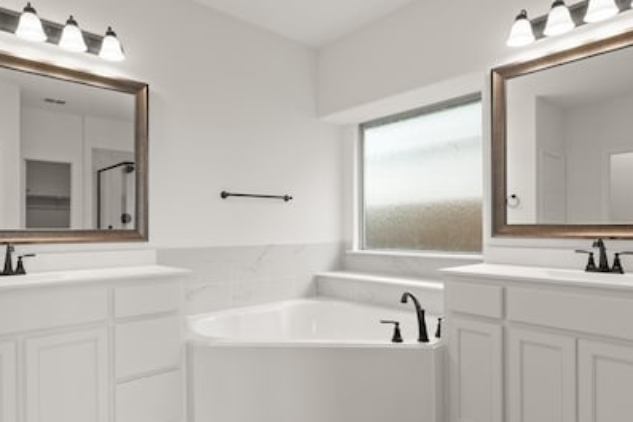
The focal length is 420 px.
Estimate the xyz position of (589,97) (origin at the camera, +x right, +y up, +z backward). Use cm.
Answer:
(131, 54, -216)

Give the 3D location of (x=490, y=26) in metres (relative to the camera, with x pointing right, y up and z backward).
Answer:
(0.96, 1.03, -2.50)

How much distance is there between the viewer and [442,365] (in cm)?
212

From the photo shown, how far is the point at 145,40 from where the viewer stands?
2544 millimetres

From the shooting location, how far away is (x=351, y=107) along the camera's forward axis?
3.26 metres

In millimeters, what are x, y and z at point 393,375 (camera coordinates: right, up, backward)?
(370, -814, -2074)

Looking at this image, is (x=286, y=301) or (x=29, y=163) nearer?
(x=29, y=163)

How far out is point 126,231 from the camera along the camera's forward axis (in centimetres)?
239

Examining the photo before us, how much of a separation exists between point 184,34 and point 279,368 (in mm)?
2124

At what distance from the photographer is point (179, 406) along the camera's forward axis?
213cm

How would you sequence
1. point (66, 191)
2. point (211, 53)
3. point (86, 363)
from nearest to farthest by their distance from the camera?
point (86, 363) → point (66, 191) → point (211, 53)

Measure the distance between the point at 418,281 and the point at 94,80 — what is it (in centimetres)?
238

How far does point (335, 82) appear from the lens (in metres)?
3.37

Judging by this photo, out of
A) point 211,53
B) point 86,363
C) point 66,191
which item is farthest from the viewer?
point 211,53

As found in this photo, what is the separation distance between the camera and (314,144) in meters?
3.50

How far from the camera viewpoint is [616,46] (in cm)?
206

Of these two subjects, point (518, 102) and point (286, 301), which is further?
point (286, 301)

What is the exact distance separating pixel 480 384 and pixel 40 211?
233 centimetres

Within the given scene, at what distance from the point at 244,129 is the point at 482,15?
1.62m

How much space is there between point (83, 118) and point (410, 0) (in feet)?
7.03

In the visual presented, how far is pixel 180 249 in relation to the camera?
2.63 meters

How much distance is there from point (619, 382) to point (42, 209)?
266 centimetres

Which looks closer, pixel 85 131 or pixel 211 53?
pixel 85 131
